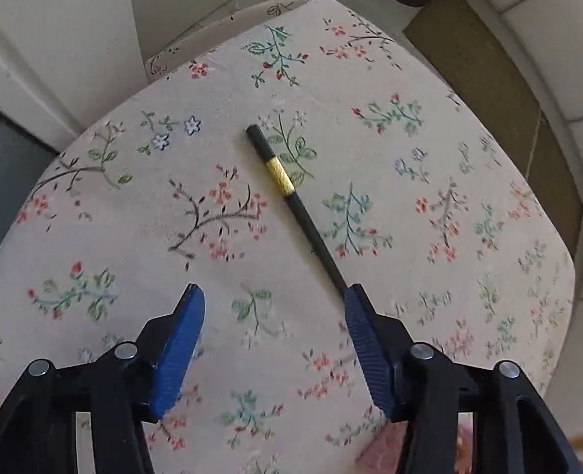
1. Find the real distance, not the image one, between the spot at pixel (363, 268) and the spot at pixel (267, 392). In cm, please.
Roughly 9.1cm
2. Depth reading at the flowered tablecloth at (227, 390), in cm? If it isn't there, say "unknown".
Roughly 15.6cm
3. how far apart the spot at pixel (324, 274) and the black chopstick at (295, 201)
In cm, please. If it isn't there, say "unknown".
Roughly 4.4cm
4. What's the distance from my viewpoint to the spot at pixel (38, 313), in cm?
Roughly 12.1cm
